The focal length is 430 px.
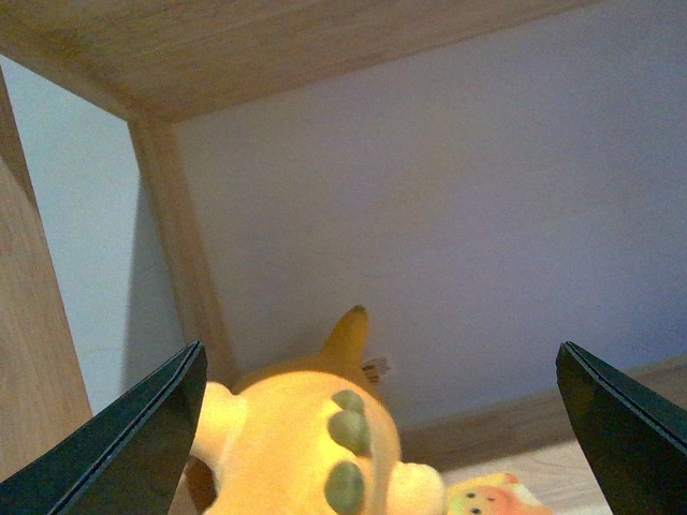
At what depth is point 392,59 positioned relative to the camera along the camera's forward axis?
17.18 inches

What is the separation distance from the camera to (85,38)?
252mm

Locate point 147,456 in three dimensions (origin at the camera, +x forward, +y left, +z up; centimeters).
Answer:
(7.6, 3.5, -3.5)

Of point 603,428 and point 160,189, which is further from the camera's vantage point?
point 160,189

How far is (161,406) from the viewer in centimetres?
7.9

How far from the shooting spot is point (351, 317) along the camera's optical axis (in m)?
0.430

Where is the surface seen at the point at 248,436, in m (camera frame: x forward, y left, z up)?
(0.216, 0.048, -0.089)

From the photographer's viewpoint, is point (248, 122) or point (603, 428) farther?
point (248, 122)

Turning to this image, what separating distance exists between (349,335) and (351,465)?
21.7 centimetres

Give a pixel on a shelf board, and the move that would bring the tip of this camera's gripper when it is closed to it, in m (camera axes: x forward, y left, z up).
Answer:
(269, 44), offset (0.224, 0.064, 0.189)

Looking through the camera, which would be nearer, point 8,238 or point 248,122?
point 8,238

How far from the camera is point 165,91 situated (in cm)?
36.4

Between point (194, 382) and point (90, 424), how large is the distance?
0.024 meters

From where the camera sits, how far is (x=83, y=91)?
29.3 centimetres

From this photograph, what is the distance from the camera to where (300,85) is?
1.442 feet

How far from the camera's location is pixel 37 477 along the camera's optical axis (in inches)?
2.42

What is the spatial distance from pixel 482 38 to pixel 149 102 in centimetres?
33.3

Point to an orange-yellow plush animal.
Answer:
(295,446)

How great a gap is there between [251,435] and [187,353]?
14.1 centimetres
